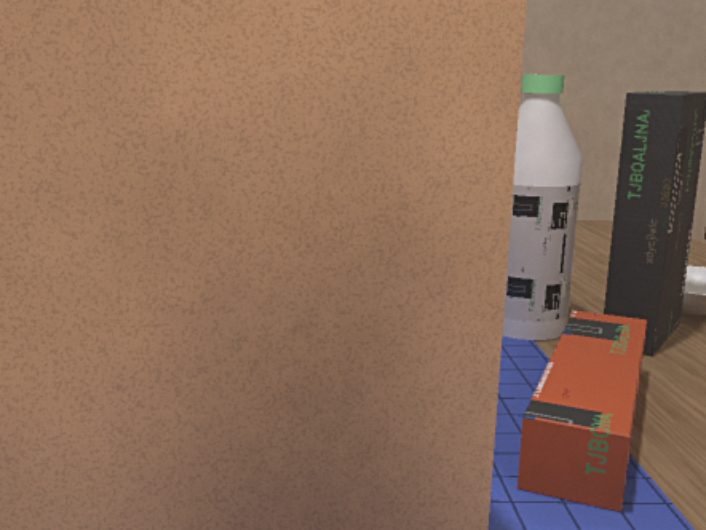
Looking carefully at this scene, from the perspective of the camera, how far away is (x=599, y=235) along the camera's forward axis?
100.8 cm

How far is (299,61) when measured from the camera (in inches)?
10.28

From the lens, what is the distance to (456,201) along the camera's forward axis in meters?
0.29

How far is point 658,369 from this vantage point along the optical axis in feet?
1.82

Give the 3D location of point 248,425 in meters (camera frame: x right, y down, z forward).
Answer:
(-0.038, 0.059, 0.287)

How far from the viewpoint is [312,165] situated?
27.1 cm

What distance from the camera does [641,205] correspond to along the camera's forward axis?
562 millimetres

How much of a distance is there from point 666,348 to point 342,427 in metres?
0.38

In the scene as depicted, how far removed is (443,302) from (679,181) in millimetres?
337

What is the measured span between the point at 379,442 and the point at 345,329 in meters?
0.05

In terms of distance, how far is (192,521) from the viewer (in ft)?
0.95

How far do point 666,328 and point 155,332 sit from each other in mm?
456

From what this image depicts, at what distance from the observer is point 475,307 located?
303mm

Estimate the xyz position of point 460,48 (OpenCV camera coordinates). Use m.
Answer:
(0.038, -0.076, 0.277)
